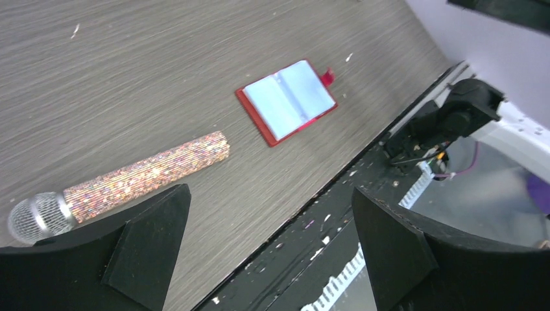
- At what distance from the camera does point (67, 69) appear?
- roughly 347 mm
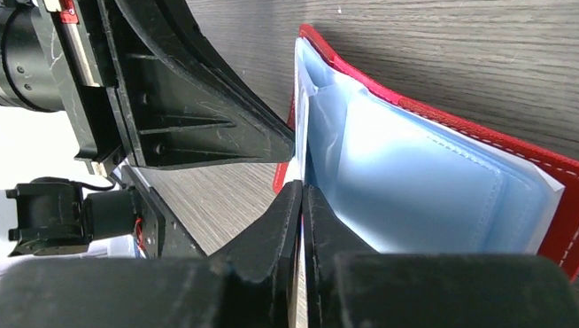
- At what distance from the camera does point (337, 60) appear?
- roughly 155 mm
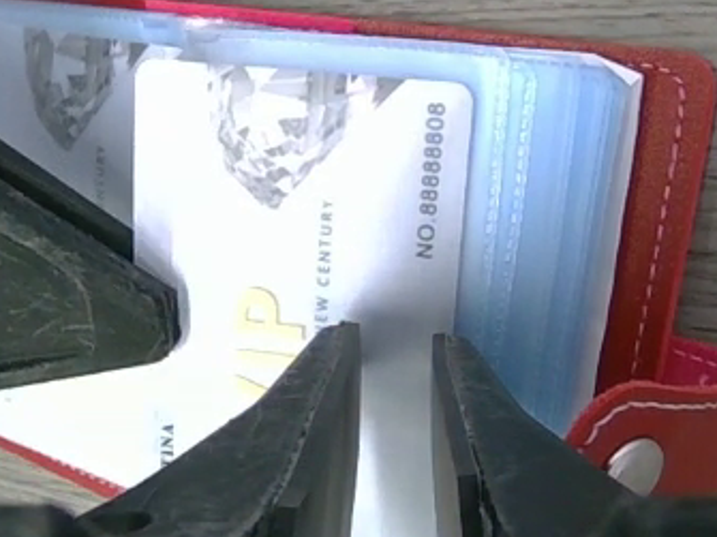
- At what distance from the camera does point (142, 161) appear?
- roughly 166 mm
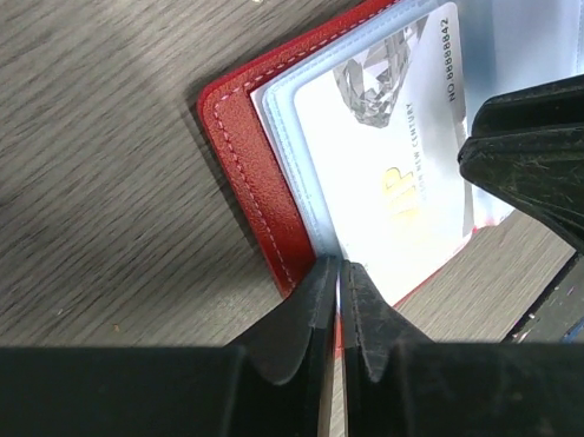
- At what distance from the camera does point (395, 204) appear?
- roughly 149 mm
